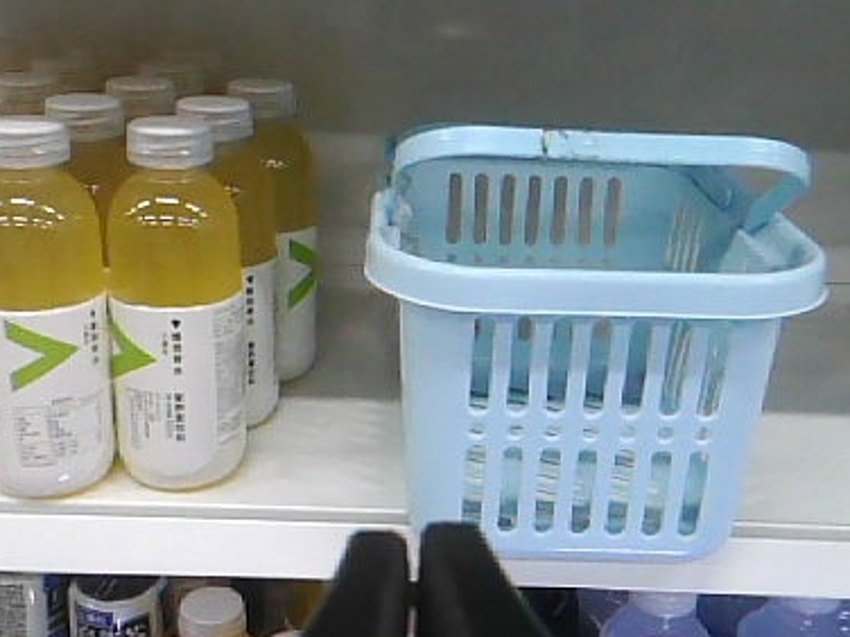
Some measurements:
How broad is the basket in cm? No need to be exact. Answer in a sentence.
The breadth of the basket is about 16cm.

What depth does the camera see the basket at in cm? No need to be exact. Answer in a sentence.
The basket appears at a camera distance of 49cm.

